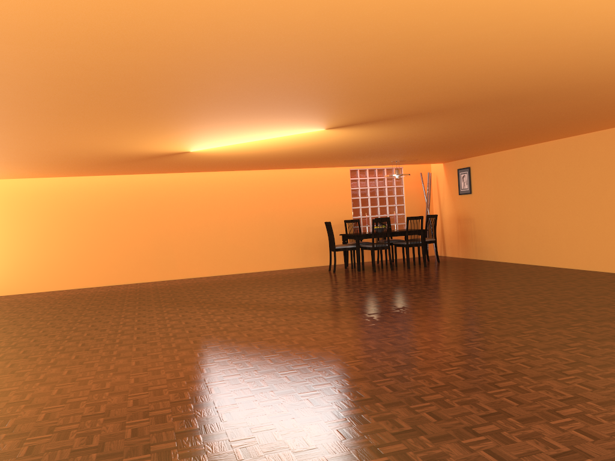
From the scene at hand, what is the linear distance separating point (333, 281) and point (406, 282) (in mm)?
1044

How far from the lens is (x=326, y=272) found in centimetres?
847

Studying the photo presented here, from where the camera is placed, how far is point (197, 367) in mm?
3382

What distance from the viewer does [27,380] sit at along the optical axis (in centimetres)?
331

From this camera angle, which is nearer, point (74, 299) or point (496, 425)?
point (496, 425)

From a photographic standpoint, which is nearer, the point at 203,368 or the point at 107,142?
the point at 203,368

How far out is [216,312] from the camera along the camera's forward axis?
17.6ft

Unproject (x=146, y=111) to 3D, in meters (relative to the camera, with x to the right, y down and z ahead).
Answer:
(-1.12, -0.83, 3.72)

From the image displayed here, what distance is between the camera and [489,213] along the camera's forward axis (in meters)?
8.56

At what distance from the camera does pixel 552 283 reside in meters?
5.89

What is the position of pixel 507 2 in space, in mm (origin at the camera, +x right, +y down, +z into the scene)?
(798, -910, 2122)

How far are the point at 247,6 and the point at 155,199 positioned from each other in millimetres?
7056

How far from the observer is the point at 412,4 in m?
2.09

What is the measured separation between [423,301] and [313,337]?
1695 mm

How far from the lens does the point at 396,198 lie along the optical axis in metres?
9.98

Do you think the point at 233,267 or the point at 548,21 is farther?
the point at 233,267

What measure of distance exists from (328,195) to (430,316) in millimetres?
5284

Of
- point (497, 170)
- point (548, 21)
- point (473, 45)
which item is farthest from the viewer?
point (497, 170)

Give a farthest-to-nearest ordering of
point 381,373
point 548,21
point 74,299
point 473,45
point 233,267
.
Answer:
1. point 233,267
2. point 74,299
3. point 381,373
4. point 473,45
5. point 548,21

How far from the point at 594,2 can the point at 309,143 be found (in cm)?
392

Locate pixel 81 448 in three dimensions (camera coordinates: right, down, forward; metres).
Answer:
(-0.94, 0.91, 2.23)

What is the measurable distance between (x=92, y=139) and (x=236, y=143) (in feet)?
4.73

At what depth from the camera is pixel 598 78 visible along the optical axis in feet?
11.8
